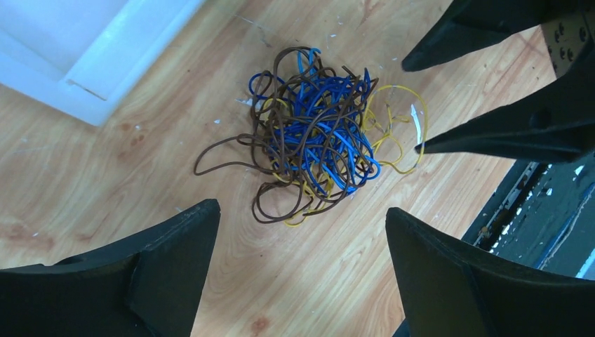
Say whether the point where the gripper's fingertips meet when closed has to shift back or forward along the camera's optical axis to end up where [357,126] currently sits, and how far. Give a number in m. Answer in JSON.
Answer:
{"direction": "forward", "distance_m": 0.041}

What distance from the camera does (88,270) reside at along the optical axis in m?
0.061

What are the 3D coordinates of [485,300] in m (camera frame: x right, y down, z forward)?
(0.041, 0.029, 0.067)

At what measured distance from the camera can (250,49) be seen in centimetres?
21.1

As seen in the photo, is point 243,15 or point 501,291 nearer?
point 501,291

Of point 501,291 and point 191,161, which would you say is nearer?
point 501,291

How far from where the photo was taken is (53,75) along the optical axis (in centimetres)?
14.2

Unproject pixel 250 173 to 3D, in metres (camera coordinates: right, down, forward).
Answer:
(-0.039, 0.001, 0.223)

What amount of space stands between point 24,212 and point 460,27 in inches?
11.15

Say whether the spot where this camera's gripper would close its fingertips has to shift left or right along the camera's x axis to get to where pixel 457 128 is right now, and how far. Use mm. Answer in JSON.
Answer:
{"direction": "right", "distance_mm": 84}

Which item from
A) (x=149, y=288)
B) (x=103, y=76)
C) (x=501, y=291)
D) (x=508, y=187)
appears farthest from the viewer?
(x=508, y=187)

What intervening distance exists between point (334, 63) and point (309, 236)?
13.6 centimetres

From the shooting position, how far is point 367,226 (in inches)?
10.03

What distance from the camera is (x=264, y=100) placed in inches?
8.53

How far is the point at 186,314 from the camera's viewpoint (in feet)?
0.369

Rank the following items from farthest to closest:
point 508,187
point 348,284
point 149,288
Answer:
point 508,187, point 348,284, point 149,288

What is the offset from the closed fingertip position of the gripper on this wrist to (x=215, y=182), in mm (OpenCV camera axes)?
(-62, -11, 67)

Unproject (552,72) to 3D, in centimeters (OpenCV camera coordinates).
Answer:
(24.1, -9.5, 28.9)

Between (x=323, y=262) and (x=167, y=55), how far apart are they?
0.191m

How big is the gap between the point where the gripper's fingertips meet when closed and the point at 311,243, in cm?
10.2

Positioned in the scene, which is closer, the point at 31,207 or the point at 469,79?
the point at 31,207

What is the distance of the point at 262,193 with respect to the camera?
22.6 centimetres

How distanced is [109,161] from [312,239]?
155 mm

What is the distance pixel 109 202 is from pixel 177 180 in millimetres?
46

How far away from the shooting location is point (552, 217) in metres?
0.312

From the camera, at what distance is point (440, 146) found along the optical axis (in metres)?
0.172
